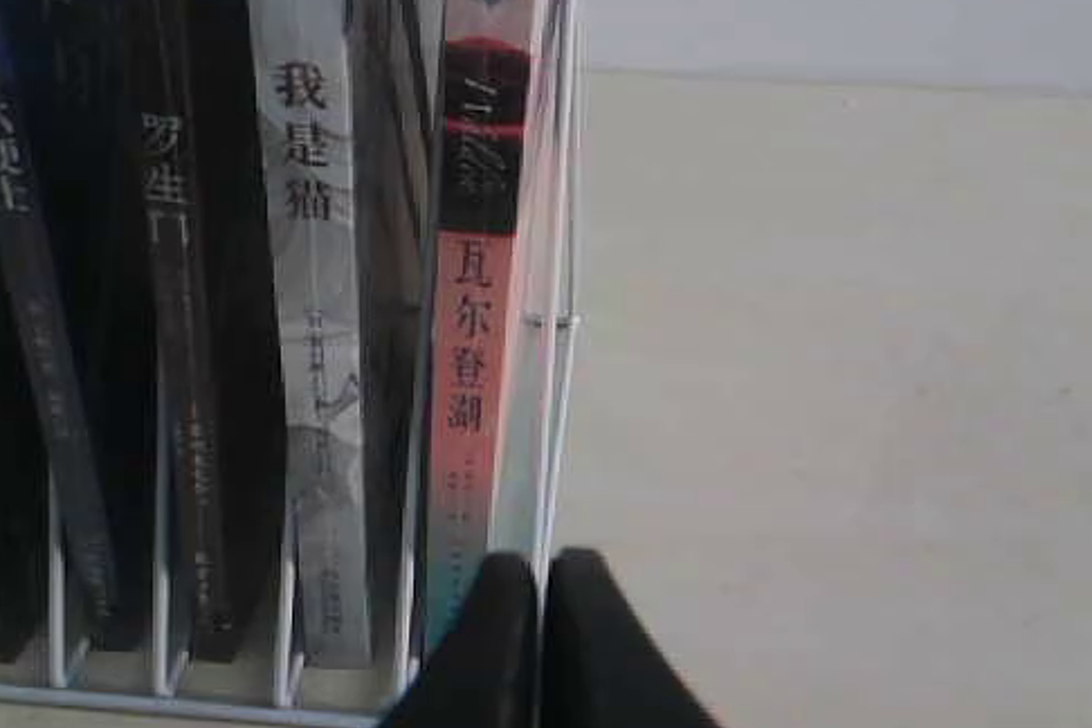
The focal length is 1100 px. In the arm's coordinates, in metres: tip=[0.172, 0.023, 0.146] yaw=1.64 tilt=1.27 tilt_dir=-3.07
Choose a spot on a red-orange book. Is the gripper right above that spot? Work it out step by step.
Red-orange book: at (477, 248)
Where the gripper would land: below the image
Offset right in the image ≈ -0.014 m
Offset up in the image ≈ 0.108 m
Image right, in the arm's axes = (cos(yaw), sin(yaw)) = (cos(1.64), sin(1.64)) = (-0.069, 0.998)
Image up, in the arm's axes = (-sin(yaw), cos(yaw)) = (-0.998, -0.069)
Move = offset right × image right + offset up × image up = -0.014 × (-0.069, 0.998) + 0.108 × (-0.998, -0.069) = (-0.107, -0.021) m
New position = tip + move = (0.172, 0.023) + (-0.107, -0.021) = (0.065, 0.002) m
Distance to move = √((-0.107)² + (-0.021)²) = 0.109 m
Lined up (within 0.02 m)? 0.109 ≥ 0.02, so no
